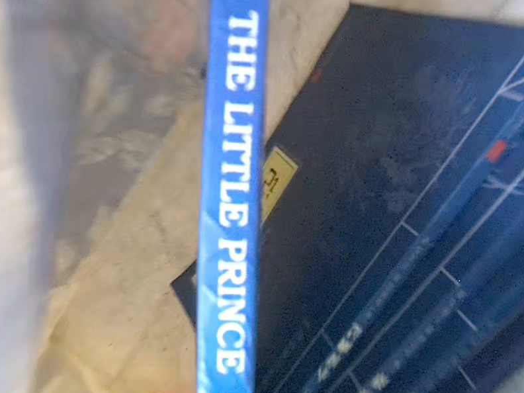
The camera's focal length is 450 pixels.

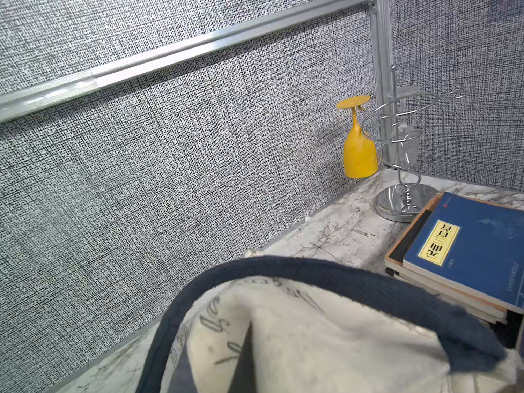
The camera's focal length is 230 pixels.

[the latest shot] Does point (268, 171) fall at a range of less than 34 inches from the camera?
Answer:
Yes.
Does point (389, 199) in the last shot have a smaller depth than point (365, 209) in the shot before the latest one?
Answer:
No.
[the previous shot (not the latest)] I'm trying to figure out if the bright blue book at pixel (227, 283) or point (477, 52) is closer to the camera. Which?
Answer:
The bright blue book at pixel (227, 283).
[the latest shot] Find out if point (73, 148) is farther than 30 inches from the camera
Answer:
No.
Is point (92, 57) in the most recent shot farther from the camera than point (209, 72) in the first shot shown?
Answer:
Yes.
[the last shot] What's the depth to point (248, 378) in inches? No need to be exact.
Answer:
3 inches.
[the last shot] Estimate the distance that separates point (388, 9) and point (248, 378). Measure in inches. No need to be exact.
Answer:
34 inches.
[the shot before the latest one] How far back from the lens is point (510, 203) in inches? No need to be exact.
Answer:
5 inches.
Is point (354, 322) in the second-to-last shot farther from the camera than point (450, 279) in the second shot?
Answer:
No.
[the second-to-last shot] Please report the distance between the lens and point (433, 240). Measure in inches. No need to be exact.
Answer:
6 inches.
